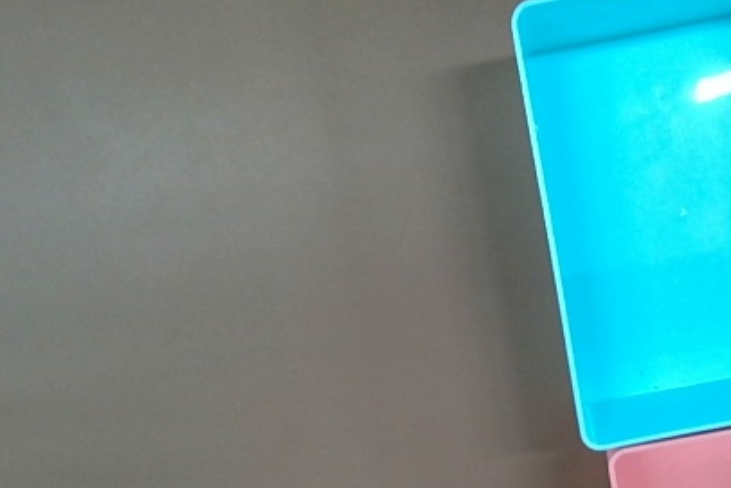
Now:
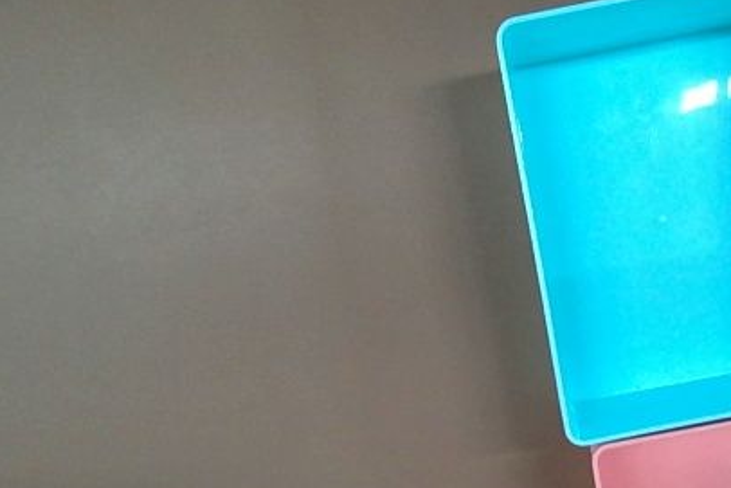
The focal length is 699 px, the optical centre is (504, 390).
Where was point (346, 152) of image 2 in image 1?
[354, 142]
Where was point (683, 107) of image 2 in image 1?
[706, 95]
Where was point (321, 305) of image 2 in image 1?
[328, 301]
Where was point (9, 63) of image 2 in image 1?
[7, 49]
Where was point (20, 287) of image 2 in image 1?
[20, 281]
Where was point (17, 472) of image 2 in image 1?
[17, 471]
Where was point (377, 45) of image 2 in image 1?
[386, 30]
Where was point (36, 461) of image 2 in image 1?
[37, 460]
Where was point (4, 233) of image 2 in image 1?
[3, 225]
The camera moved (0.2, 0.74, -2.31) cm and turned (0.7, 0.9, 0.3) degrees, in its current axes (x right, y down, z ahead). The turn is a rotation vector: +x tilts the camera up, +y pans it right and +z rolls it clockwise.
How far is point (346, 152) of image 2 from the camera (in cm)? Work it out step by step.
Match in image 1: (354, 142)
Lens distortion: small
Corrected for the turn = (354, 142) rotated by (-0.7, -0.9, -0.3) degrees = (342, 152)
Parallax in x = 342 - 346 = -4 px, too small to triangulate
Estimated depth ≈ 60.2 cm
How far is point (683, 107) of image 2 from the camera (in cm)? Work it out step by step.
Match in image 1: (706, 95)
Lens distortion: small
Corrected for the turn = (706, 95) rotated by (-0.7, -0.9, -0.3) degrees = (692, 105)
Parallax in x = 692 - 683 = 9 px, too small to triangulate
Estimated depth ≈ 60.2 cm
